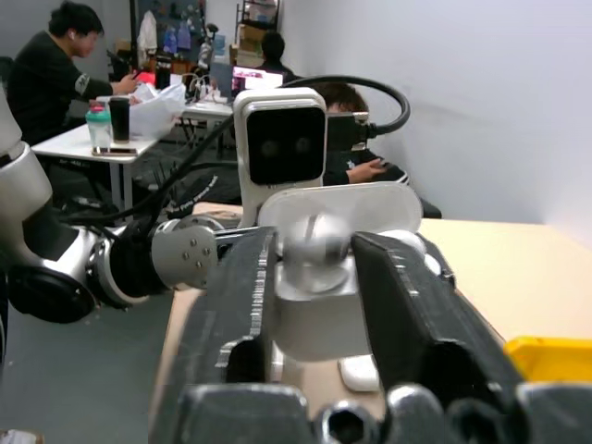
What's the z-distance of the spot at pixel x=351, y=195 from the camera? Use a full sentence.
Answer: Along the camera's viewing axis, the spot at pixel x=351, y=195 is 144 millimeters out.
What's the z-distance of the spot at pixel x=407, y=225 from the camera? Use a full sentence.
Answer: Along the camera's viewing axis, the spot at pixel x=407, y=225 is 142 millimeters out.
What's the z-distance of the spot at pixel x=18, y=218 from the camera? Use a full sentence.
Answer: Along the camera's viewing axis, the spot at pixel x=18, y=218 is 267 millimeters out.
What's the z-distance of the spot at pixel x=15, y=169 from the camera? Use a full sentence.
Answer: Along the camera's viewing axis, the spot at pixel x=15, y=169 is 261 millimeters out.
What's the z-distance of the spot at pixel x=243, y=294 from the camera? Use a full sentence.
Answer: Along the camera's viewing axis, the spot at pixel x=243, y=294 is 65 millimeters out.
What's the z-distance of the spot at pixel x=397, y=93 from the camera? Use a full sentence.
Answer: Along the camera's viewing axis, the spot at pixel x=397, y=93 is 246 millimeters out.
